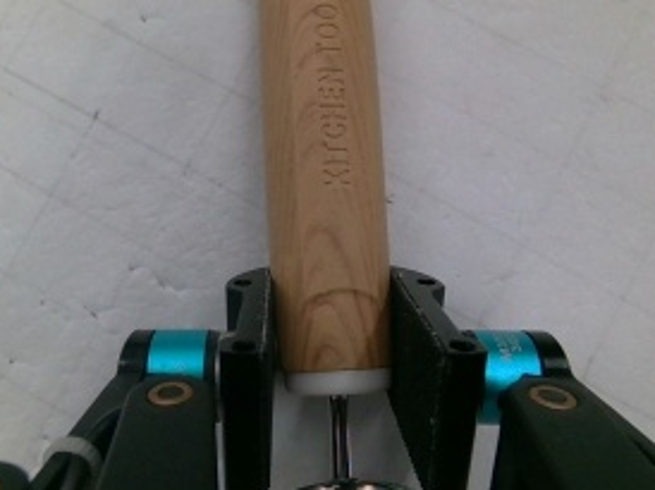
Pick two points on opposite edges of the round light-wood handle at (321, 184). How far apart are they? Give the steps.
Actual size: about 1.9 cm
Edges: (269, 188), (383, 181)
Apparent size = sqrt((383 - 269)^2 + (188 - 181)^2) = 114 px
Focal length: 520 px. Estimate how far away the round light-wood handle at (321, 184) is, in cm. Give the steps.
Distance = focal length * actual size / apparent size = 520 * 1.9 / 114 = 8.7 cm
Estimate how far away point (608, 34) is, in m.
0.113
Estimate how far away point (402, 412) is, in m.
0.083
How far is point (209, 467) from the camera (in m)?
0.056
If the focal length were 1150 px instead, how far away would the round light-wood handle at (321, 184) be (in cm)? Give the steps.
Distance = focal length * actual size / apparent size = 1150 * 1.9 / 114 = 19.2 cm
